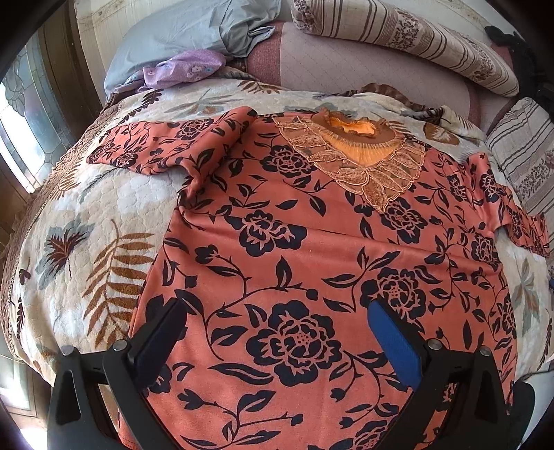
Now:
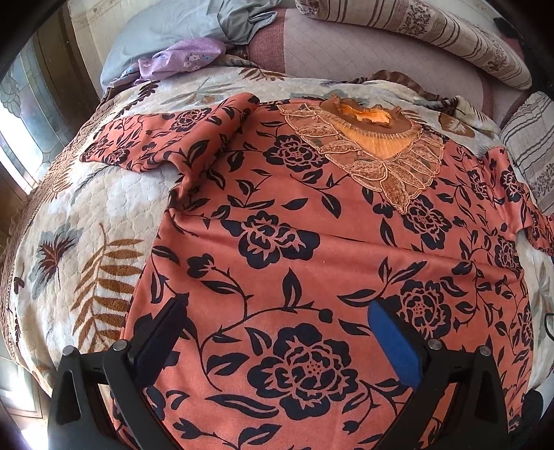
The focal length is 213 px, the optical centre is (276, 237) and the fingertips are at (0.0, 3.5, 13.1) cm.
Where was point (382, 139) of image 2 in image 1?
[366, 149]
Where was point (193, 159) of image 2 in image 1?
[201, 165]
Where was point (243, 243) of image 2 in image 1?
[243, 235]
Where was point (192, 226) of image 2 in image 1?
[199, 221]
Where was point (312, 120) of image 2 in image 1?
[303, 132]
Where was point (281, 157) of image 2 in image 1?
[275, 165]
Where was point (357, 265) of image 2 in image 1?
[339, 254]
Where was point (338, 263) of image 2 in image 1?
[322, 252]
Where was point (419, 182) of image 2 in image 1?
[398, 186]
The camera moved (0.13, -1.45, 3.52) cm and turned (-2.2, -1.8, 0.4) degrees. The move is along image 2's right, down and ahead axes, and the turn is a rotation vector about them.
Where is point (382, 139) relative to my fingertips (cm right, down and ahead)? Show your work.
Same point in image 1: (366, 149)
Lens distortion: too large to triangulate
Depth ≈ 25.5 cm
Right of the camera ≈ 15.2 cm
Down from the camera ≈ -14.1 cm
Offset = (right, down, depth) − fingertips = (15.2, -14.1, 25.5) − (0.0, 3.5, 13.1) = (15.2, -17.6, 12.4) cm
Between the fingers? no
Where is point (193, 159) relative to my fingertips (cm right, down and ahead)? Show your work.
Same point in image 1: (201, 165)
Lens distortion: too large to triangulate
Depth ≈ 17.6 cm
Right of the camera ≈ -7.6 cm
Down from the camera ≈ -7.2 cm
Offset = (right, down, depth) − fingertips = (-7.6, -7.2, 17.6) − (0.0, 3.5, 13.1) = (-7.6, -10.7, 4.5) cm
Between the fingers? no
